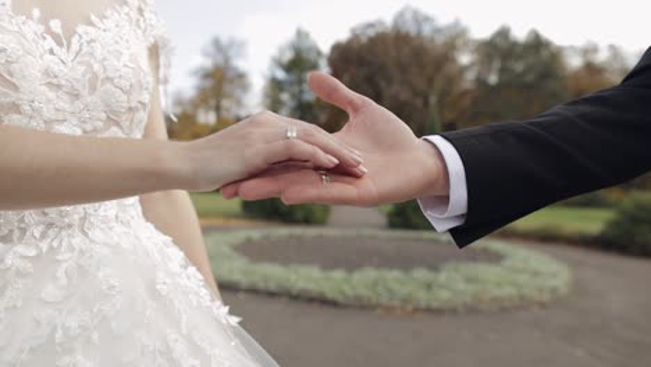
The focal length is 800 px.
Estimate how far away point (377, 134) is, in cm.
83.0
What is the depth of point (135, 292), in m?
0.812
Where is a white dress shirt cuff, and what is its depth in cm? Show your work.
Position in the image: (458, 191)
Opposite edges: (447, 231), (448, 142)
Size in the image = sqrt((448 - 447)**2 + (231 - 142)**2) = 89 px
Actual size ~ 9.5 cm
Depth = focal length * actual size / size in the image = 800 * 9.5 / 89 = 85.4 cm
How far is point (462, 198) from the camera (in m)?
0.844
